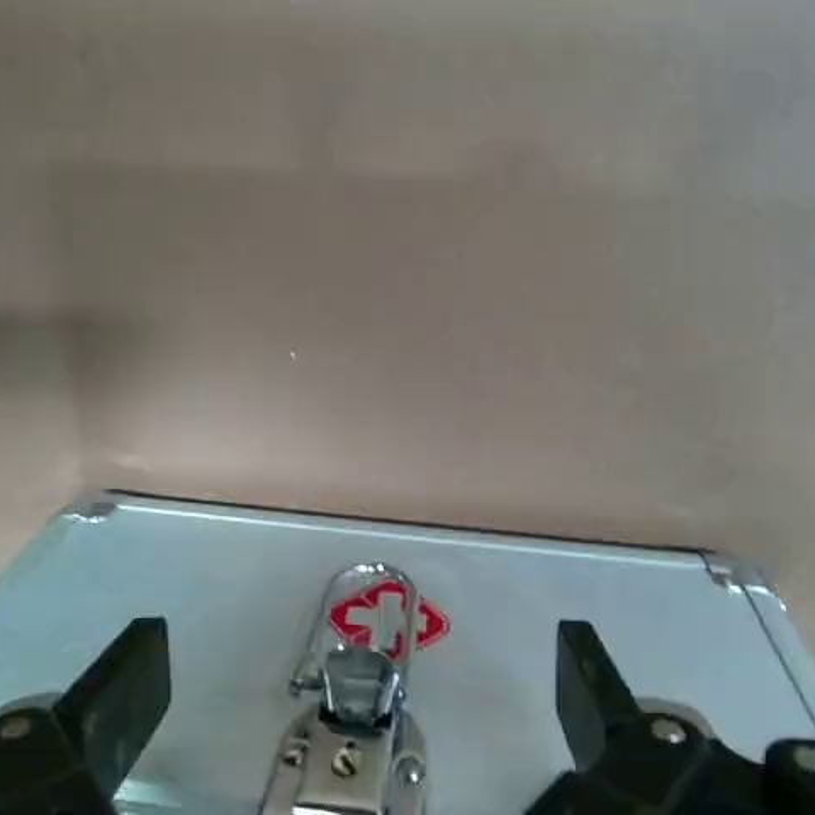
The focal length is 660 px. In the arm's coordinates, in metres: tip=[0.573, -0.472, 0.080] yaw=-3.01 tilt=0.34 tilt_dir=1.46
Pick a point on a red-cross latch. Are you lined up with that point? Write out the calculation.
Red-cross latch: pixel (367, 629)
Where the gripper would land: (367, 630)
Gap right in the image ≈ -0.004 m
Gap up in the image ≈ -0.021 m
Image right, in the arm's axes = (cos(yaw), sin(yaw)) = (cos(-3.01), sin(-3.01)) = (-0.991, -0.131)
Image up, in the arm's axes = (-sin(yaw), cos(yaw)) = (0.131, -0.991)
Move = gap right * image right + gap up * image up = -0.004 * (-0.991, -0.131) + (-0.021) * (0.131, -0.991) = (0.001, 0.021) m
New position = tip + move = (0.573, -0.472) + (0.001, 0.021) = (0.574, -0.451) m
Length of the move = sqrt(0.001^2 + 0.021^2) = 0.021 m
Lined up (within 0.02 m)? 0.021 >= 0.02, so no
